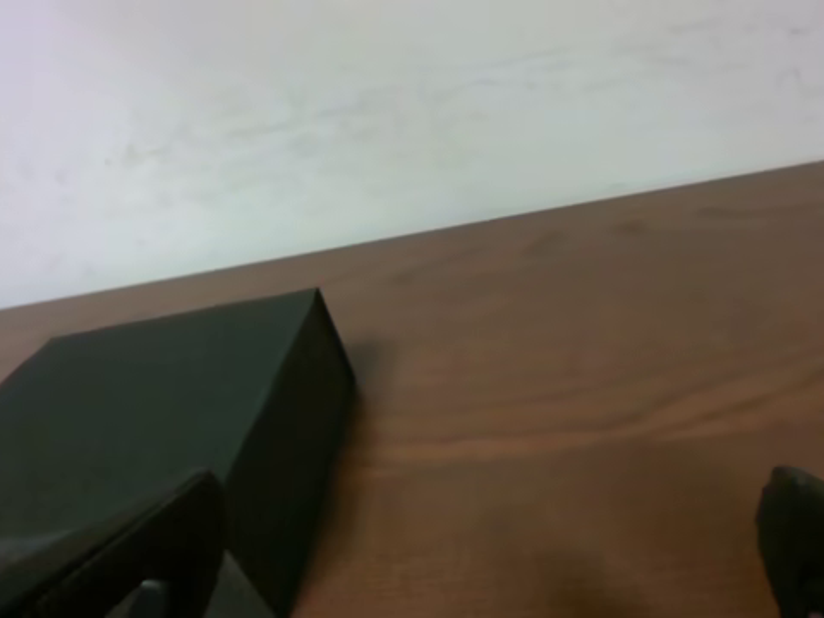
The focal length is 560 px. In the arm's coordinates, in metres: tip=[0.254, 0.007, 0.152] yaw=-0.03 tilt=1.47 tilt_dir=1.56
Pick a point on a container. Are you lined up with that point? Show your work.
Container: at (146, 428)
Spot straight below the gripper: below the image
Error right in the image ~ -0.192 m
Error up in the image ~ 0.143 m
Image right, in the arm's axes = (cos(yaw), sin(yaw)) = (cos(-0.03), sin(-0.03)) = (1.000, -0.030)
Image up, in the arm's axes = (-sin(yaw), cos(yaw)) = (0.030, 1.000)
Move = error right * image right + error up * image up = -0.192 * (1.000, -0.030) + 0.143 * (0.030, 1.000) = (-0.188, 0.149) m
New position = tip + move = (0.254, 0.007) + (-0.188, 0.149) = (0.066, 0.156) m
Length of the move = sqrt((-0.188)**2 + 0.149**2) = 0.240 m
Lined up (within 0.02 m)? 0.240 >= 0.02, so no
